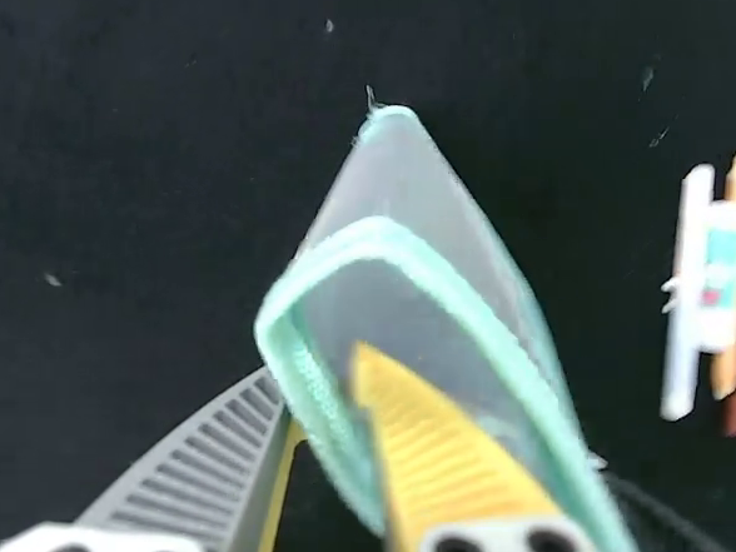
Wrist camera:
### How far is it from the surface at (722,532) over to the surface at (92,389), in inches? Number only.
14.3

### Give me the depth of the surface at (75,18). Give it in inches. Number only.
10.1

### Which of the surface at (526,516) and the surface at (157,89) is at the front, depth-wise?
surface at (526,516)

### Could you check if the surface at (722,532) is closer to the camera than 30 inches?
yes

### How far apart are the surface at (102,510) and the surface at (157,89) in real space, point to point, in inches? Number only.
9.1

